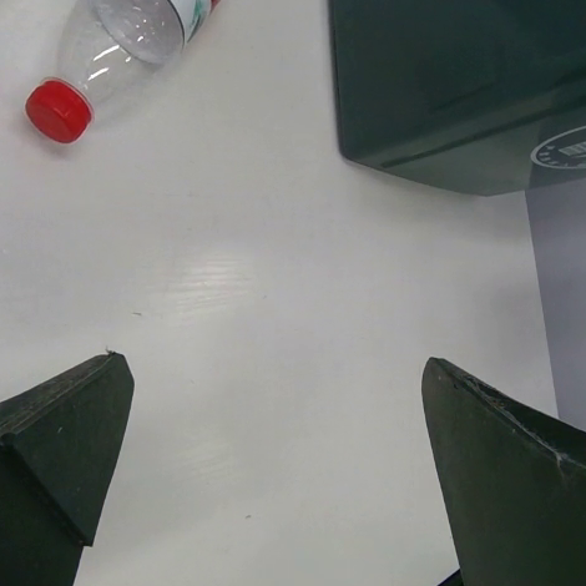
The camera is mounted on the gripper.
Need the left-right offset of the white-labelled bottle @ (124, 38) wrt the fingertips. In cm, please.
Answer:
left by 9.7
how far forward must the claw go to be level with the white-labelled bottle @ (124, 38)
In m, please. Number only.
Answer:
0.241
